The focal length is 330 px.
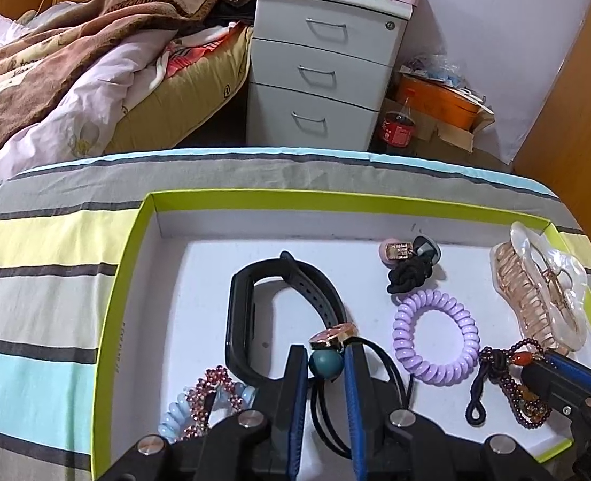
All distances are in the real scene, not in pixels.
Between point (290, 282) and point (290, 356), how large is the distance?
0.064m

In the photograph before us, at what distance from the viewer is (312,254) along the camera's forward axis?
0.188 metres

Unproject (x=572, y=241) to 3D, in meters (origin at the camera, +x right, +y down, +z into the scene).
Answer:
(0.273, -0.007, 0.242)

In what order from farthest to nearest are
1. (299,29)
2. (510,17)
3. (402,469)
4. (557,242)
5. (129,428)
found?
1. (510,17)
2. (299,29)
3. (557,242)
4. (129,428)
5. (402,469)

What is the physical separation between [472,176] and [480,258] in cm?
10.7

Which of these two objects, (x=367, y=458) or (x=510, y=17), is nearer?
(x=367, y=458)

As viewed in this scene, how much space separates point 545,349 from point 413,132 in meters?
1.004

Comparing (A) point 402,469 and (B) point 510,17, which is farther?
(B) point 510,17

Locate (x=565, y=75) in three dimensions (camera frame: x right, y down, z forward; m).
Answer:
(0.970, -0.654, 0.796)

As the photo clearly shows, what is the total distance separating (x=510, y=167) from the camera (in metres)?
1.209

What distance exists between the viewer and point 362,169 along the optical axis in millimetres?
251

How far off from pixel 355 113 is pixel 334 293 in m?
0.830

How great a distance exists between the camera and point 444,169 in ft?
0.889

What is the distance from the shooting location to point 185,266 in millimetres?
173

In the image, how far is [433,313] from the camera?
17.0cm

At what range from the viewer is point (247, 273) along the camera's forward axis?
151 millimetres

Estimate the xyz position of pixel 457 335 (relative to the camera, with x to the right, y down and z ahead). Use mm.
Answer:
(90, 52, 162)

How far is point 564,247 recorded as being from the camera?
18.2 centimetres

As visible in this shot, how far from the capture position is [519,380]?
13.5 centimetres

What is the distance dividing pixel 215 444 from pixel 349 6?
2.860 feet

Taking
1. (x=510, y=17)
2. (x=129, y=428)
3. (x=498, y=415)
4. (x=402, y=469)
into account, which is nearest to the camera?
(x=402, y=469)

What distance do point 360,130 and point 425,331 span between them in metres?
0.839

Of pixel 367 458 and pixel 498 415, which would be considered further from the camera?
pixel 498 415
